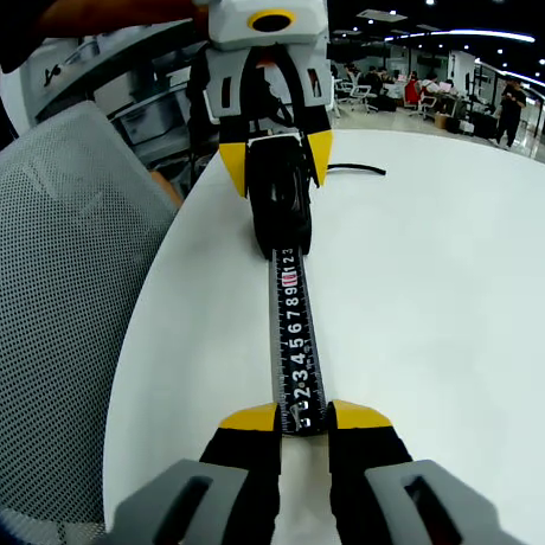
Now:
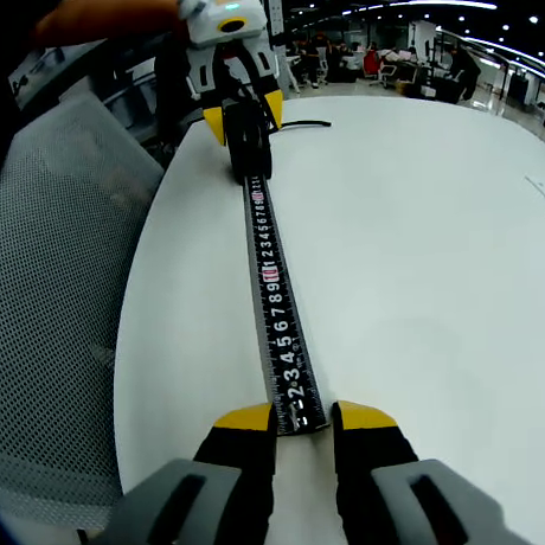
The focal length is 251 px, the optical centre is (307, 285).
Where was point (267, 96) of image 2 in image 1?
[310, 137]
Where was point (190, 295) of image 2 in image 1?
[187, 435]
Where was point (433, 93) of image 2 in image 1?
[471, 128]
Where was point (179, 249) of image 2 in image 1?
[176, 353]
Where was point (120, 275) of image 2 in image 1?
[109, 353]
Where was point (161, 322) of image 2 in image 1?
[152, 458]
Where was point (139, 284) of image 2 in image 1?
[126, 390]
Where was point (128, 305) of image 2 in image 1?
[113, 413]
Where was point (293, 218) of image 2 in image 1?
[336, 337]
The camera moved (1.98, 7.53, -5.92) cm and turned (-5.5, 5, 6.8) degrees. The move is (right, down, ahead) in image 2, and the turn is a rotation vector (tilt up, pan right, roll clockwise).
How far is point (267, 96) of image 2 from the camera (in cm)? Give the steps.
Same point in image 1: (310, 137)
Lens distortion: too large to triangulate
Depth ~ 21.3 cm
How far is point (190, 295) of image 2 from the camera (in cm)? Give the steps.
Same point in image 1: (187, 435)
Lens distortion: too large to triangulate
Depth ~ 17.4 cm
